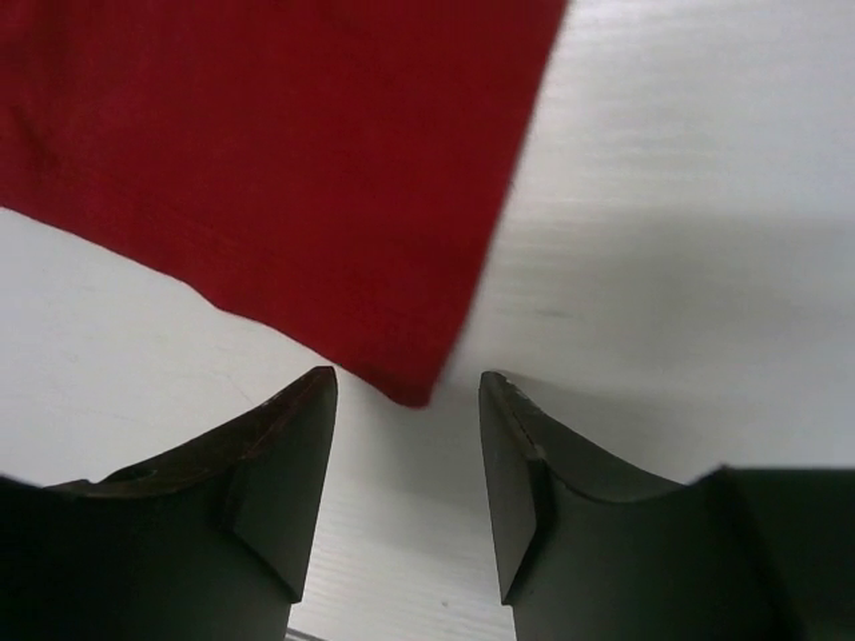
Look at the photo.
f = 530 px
How far to go forward till I'm level with the fabric at 298,156? A rough figure will do.
2 in.
In this wrist-cam shot, is the fabric at 298,156 right of the fingers?
[A] Yes
[B] No
[B] No
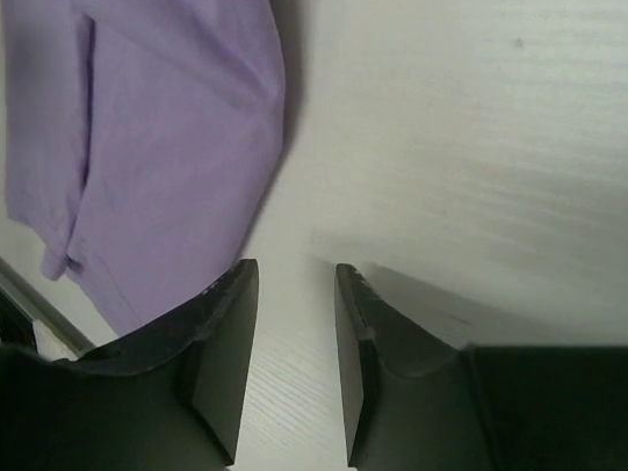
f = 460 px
How far to go forward till I'm level with the fabric at 146,74?
[A] 4 in
[B] 13 in
[C] 8 in
[A] 4 in
In this wrist-cam shot, is the fabric at 146,74 right of the fingers?
[A] Yes
[B] No
[B] No
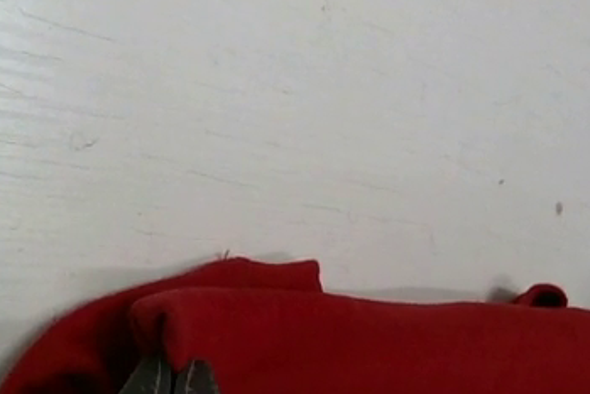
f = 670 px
In this wrist-cam shot, is the fabric at 355,389 right of the fingers?
[A] No
[B] Yes
[B] Yes
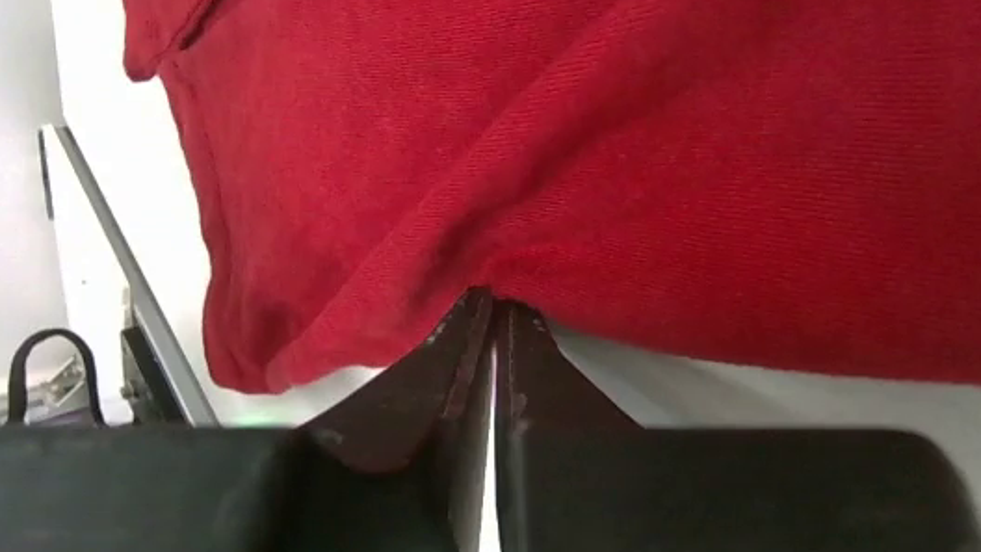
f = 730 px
In this wrist-cam shot, is the fabric at 723,67 right of the fingers?
[A] No
[B] Yes
[B] Yes
